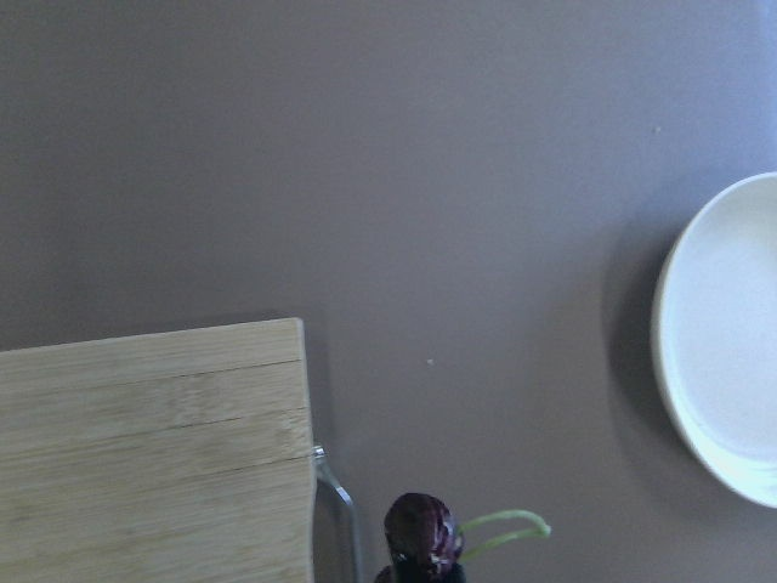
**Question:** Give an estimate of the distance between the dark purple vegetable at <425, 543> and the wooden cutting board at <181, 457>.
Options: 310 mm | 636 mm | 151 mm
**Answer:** 151 mm

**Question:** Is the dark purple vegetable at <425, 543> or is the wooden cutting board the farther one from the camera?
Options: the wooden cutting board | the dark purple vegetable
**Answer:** the wooden cutting board

